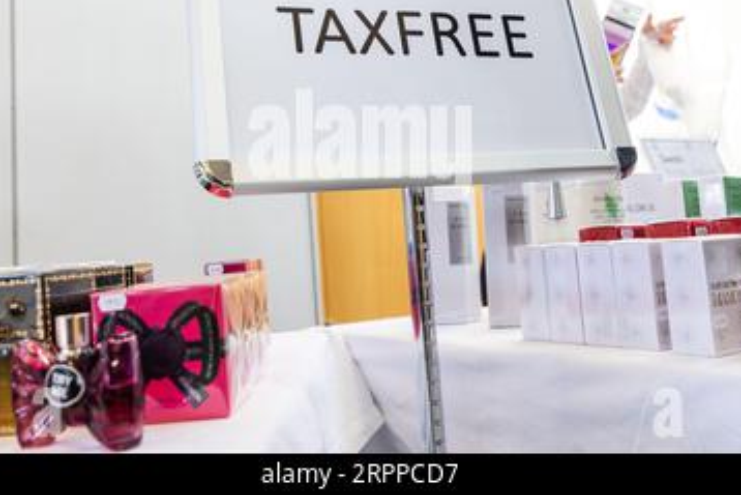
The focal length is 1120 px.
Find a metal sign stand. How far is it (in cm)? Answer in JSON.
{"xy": [425, 319], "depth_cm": 108.7}
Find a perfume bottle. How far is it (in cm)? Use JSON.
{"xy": [116, 394], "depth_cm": 92.4}
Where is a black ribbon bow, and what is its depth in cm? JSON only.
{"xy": [174, 348], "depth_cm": 98.8}
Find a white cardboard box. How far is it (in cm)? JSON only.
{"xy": [504, 251], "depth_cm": 141.7}
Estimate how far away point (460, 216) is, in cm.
151.7
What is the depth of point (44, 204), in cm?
173.8
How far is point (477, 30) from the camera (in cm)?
112.9
